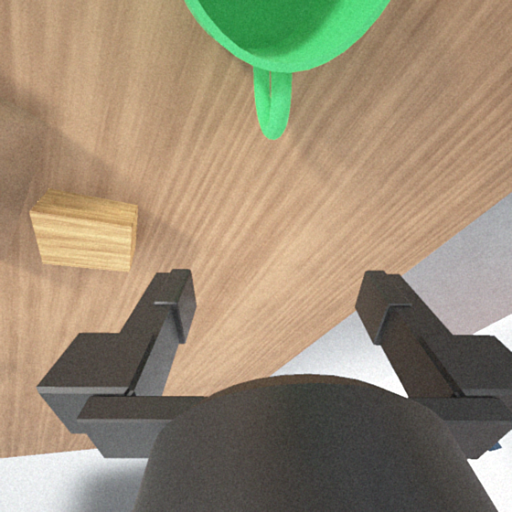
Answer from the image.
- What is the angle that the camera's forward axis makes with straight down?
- 45 deg.
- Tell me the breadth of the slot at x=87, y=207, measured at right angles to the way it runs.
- 0.5 inches.
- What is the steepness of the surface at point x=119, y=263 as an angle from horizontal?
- 0 deg.
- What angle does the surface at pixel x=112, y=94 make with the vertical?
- 90 deg.
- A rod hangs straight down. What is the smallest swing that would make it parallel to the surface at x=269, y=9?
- 90 deg.
